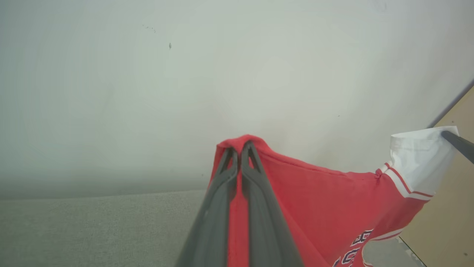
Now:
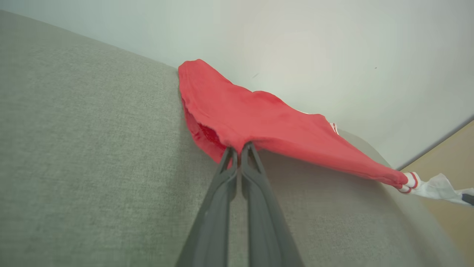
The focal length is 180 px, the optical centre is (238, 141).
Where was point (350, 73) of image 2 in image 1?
[304, 131]
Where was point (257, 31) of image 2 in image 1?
[203, 126]
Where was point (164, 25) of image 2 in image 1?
[96, 148]
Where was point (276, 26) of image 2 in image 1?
[223, 117]
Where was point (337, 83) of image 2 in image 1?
[293, 142]
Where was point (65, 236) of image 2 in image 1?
out of view
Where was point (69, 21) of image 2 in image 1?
out of view
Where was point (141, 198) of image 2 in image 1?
out of view
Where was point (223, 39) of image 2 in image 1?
[168, 142]
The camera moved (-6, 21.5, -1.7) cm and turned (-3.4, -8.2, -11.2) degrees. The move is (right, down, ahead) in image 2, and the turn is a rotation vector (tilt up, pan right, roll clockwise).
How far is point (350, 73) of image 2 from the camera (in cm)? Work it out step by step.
In image 1: (304, 131)
Lens distortion: small
With the camera's turn undone = (304, 131) rotated by (3.4, 8.2, 11.2) degrees = (337, 136)
Disparity in y = 136 - 73 = 63 px
Pixels from centre = 136 - 141 = -5 px
Depth = (focal length · move down - pixels from centre · move ahead) / disparity = (180 · 21.5 - (-5) · (-1.7)) / 63 = (3870 - 8.5) / 63 = 3861.5 / 63 = 61.3 cm
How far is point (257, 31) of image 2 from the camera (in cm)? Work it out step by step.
In image 1: (203, 126)
Lens distortion: small
With the camera's turn undone = (203, 126) rotated by (3.4, 8.2, 11.2) degrees = (233, 112)
Disparity in y = 112 - 31 = 81 px
Pixels from centre = 112 - 141 = -29 px
Depth = (focal length · move down - pixels from centre · move ahead) / disparity = (180 · 21.5 - (-29) · (-1.7)) / 81 = (3870 - 49.3) / 81 = 3820.7 / 81 = 47.2 cm
